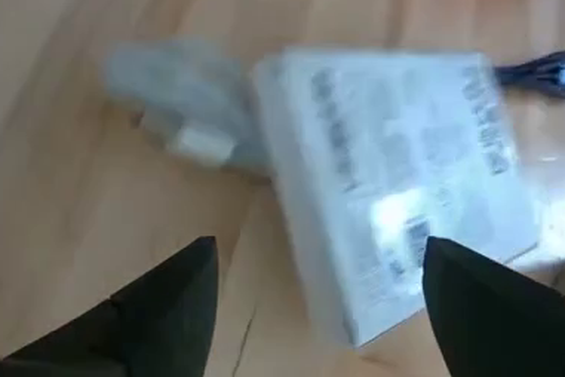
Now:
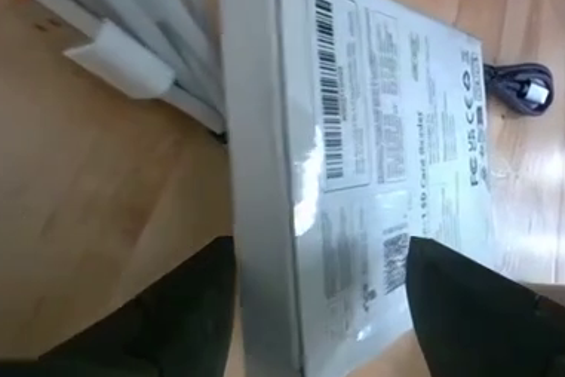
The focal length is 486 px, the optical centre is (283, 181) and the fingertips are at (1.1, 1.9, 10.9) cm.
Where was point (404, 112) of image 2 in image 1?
[407, 131]
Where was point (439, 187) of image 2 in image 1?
[457, 182]
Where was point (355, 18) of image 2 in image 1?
[349, 77]
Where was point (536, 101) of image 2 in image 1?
out of view
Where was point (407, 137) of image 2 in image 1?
[413, 149]
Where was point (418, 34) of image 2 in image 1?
[412, 70]
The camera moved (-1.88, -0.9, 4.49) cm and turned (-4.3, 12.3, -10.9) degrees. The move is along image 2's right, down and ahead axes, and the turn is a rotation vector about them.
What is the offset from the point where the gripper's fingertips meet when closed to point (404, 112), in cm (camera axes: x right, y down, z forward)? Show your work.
In image 1: (407, 131)
Lens distortion: small
With the camera's turn undone = (407, 131) rotated by (4.3, -12.3, 10.9) degrees = (312, 110)
Shift in x = 312 - 404 = -92 px
Pixels from centre = 312 - 283 = 29 px
Depth = (focal length * move right - pixels from centre * move ahead) / shift = (486 * (-1.88) - 29 * 4.49) / (-92) = (-913.68 - 130.21) / (-92) = -1043.89 / (-92) = 11.3 cm
Right of the camera = (x - centre x) * depth / focal length = (404 - 283) * 11.3 / 486 = 2.8 cm
Down from the camera = (y - centre y) * depth / focal length = (112 - 181) * 11.3 / 486 = -1.6 cm
From the fingertips = (right, down, depth) - fingertips = (2.8, -1.6, 11.3) - (1.1, 1.9, 10.9) = (1.7, -3.5, 0.4) cm
Is that point where the fingertips would close? no
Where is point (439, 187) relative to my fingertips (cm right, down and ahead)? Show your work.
In image 1: (457, 182)
Lens distortion: small
With the camera's turn undone = (457, 182) rotated by (4.3, -12.3, 10.9) degrees = (347, 168)
Shift in x = 347 - 439 = -92 px
Pixels from centre = 347 - 283 = 64 px
Depth = (focal length * move right - pixels from centre * move ahead) / shift = (486 * (-1.88) - 64 * 4.49) / (-92) = (-913.68 - 287.36) / (-92) = -1201.04 / (-92) = 13.1 cm
Right of the camera = (x - centre x) * depth / focal length = (439 - 283) * 13.1 / 486 = 4.2 cm
Down from the camera = (y - centre y) * depth / focal length = (187 - 181) * 13.1 / 486 = 0.2 cm
From the fingertips = (right, down, depth) - fingertips = (4.2, 0.2, 13.1) - (1.1, 1.9, 10.9) = (3.1, -1.7, 2.2) cm
Is that point where the fingertips would close? no
